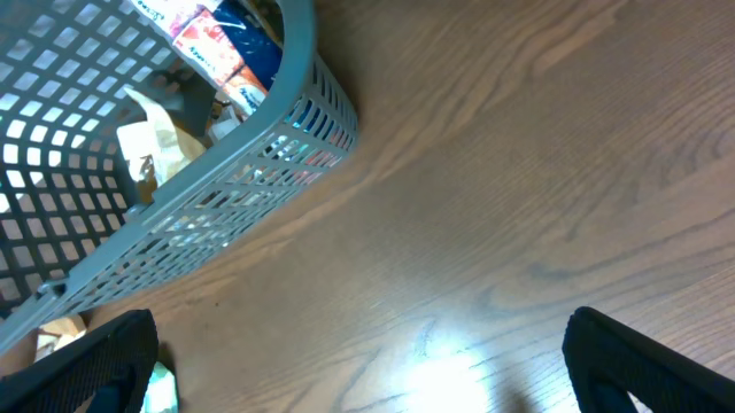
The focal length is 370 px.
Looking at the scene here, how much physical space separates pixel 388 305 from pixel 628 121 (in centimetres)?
34.8

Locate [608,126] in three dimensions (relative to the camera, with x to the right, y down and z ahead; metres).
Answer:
(0.272, -0.087, 0.412)

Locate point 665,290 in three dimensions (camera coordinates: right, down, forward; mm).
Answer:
(320, 92, 392)

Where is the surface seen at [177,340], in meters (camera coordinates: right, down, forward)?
(-0.286, 0.208, 0.568)

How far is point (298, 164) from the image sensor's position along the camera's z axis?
364mm

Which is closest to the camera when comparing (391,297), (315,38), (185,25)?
(315,38)

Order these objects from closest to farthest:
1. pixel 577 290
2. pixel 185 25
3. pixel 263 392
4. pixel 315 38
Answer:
pixel 315 38 → pixel 185 25 → pixel 577 290 → pixel 263 392

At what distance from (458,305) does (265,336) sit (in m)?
0.27

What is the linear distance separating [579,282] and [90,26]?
1.985 ft

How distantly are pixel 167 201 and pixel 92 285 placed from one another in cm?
15.8

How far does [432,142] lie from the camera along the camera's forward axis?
0.47m

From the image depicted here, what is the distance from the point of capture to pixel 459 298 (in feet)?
1.48

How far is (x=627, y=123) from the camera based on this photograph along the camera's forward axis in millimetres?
406

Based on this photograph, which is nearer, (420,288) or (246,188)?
(246,188)

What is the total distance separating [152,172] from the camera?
1.636ft

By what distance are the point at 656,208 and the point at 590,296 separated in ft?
0.38

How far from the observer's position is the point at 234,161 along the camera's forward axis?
9.16 inches

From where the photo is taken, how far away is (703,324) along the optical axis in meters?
0.38

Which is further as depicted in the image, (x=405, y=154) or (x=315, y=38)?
(x=405, y=154)

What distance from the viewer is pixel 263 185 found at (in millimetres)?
355

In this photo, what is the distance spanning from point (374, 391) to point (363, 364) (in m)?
0.04

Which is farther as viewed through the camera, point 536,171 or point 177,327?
point 177,327

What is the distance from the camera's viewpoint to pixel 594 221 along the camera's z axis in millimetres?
413
